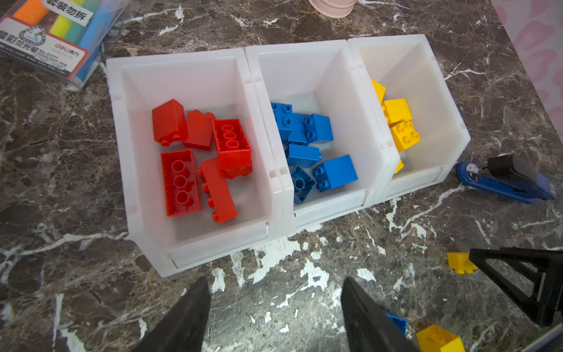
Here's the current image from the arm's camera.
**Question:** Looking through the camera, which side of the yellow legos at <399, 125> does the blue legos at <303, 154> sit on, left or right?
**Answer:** left

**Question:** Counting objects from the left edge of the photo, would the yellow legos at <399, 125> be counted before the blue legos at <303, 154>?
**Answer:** no

